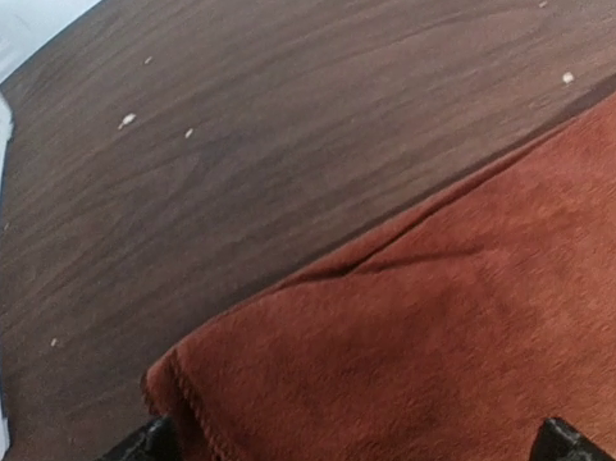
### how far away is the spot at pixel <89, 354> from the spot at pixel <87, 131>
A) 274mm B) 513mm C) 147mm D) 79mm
C

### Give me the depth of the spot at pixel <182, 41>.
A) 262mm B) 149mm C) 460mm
A

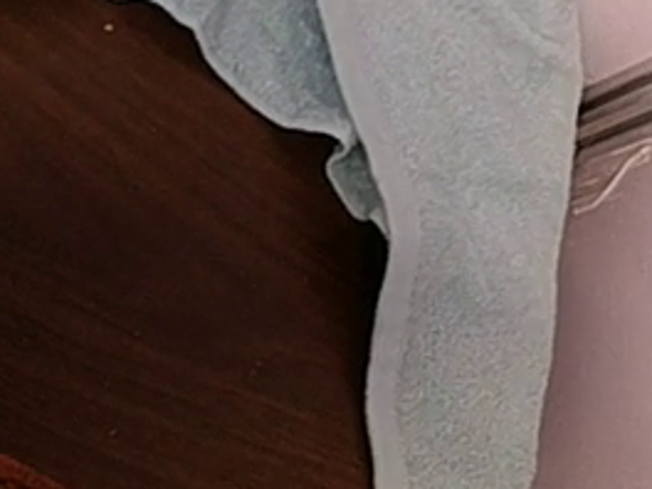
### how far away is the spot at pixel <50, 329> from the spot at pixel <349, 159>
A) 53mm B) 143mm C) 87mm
B

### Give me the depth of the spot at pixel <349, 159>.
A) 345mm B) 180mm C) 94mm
A

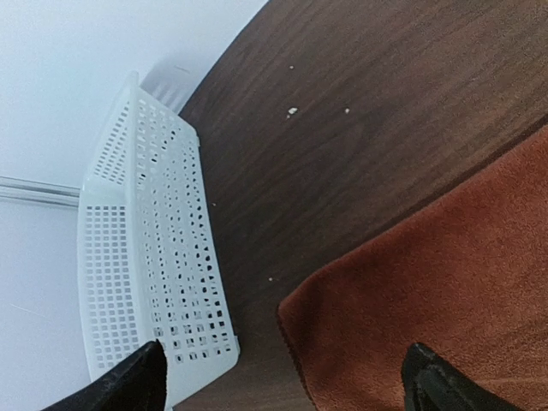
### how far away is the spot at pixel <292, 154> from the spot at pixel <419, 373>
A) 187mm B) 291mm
A

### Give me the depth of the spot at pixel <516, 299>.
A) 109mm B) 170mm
A

